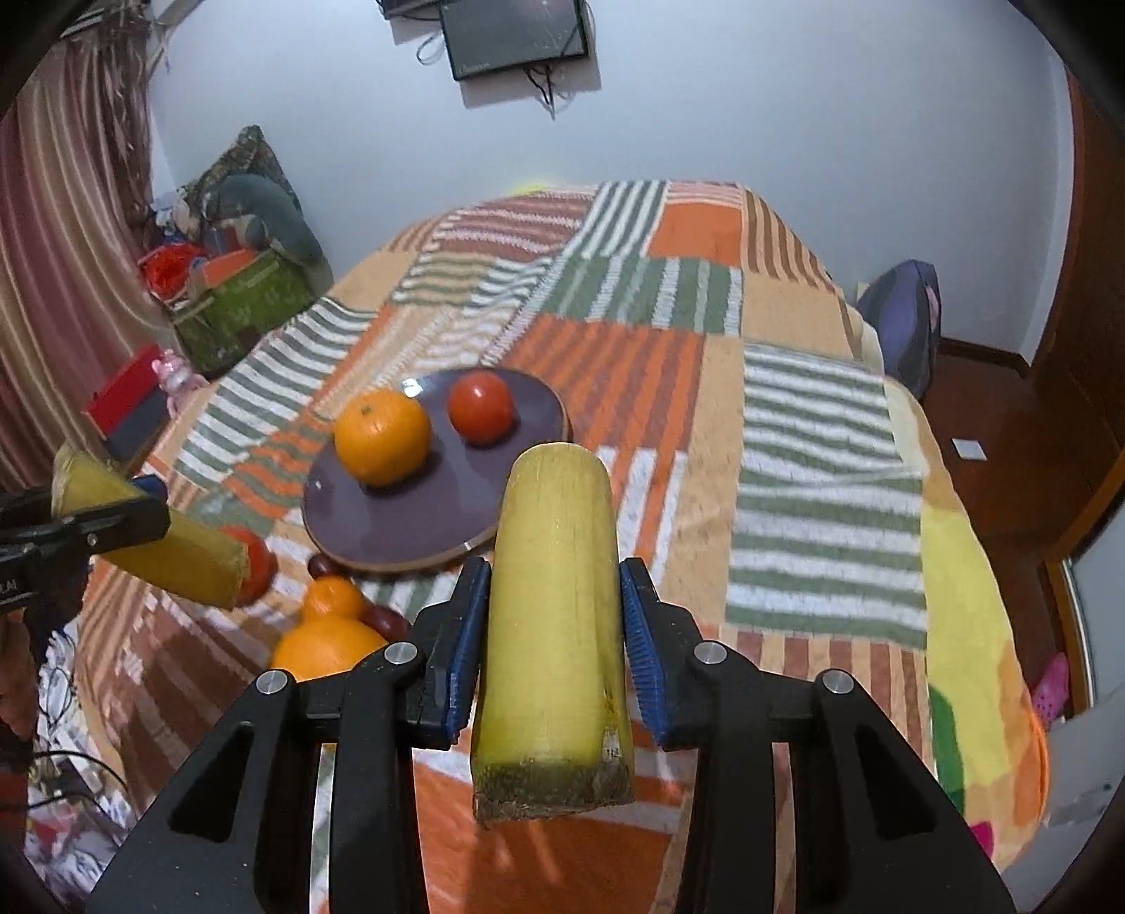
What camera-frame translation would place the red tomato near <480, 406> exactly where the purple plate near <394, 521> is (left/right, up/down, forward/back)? 5.3 centimetres left, 7.4 centimetres down, 1.9 centimetres back
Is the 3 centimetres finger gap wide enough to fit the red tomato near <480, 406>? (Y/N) N
